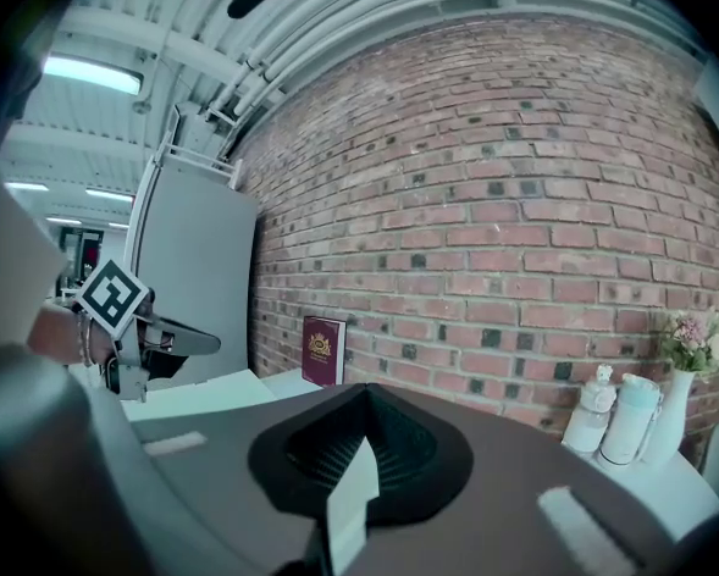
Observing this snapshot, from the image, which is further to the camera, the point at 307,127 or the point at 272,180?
the point at 272,180

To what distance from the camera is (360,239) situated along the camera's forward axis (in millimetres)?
546

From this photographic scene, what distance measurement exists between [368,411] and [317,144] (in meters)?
0.962

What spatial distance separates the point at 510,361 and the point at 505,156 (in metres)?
0.483

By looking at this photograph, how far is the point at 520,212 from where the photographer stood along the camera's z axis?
12.20 inches

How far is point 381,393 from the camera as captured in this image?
9.0 cm

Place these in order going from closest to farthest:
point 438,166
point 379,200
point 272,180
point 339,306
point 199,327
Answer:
point 438,166 → point 379,200 → point 339,306 → point 199,327 → point 272,180

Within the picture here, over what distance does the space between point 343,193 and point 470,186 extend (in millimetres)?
399

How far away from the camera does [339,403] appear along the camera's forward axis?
0.262ft

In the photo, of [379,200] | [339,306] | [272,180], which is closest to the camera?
[379,200]

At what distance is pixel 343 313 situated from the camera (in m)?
0.568

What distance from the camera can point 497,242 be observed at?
13.42 inches

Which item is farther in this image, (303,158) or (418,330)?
(303,158)

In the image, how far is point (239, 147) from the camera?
4.897 ft

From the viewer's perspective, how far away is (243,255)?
0.792 metres

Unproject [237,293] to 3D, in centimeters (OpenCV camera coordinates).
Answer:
(-57.0, 2.2, 77.7)

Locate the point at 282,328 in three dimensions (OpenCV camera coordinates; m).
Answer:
(-0.331, 0.174, 0.750)

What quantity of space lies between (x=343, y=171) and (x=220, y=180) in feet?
4.013

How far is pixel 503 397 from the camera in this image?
0.304 m

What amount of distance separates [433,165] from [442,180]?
56 millimetres

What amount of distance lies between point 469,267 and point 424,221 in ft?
0.531

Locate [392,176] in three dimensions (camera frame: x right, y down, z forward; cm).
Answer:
(9.5, -33.2, 49.6)

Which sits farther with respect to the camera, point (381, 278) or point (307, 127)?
point (307, 127)
